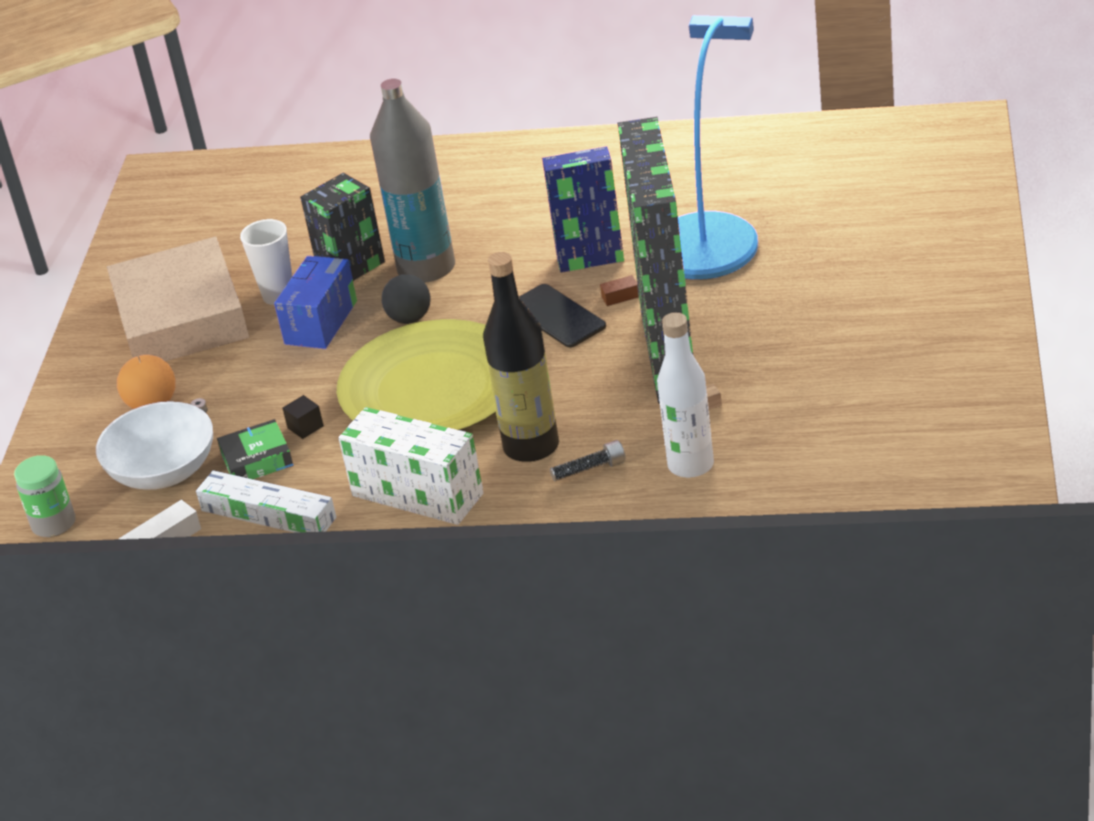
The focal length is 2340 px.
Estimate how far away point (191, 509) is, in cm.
303.6
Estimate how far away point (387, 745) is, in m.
2.789
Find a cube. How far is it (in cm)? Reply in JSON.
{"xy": [303, 417], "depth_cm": 315.4}
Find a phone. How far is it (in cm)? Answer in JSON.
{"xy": [562, 316], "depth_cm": 330.2}
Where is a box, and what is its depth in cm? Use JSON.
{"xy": [583, 209], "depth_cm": 333.6}
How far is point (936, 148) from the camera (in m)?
3.529
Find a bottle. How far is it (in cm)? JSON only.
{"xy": [518, 369], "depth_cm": 297.8}
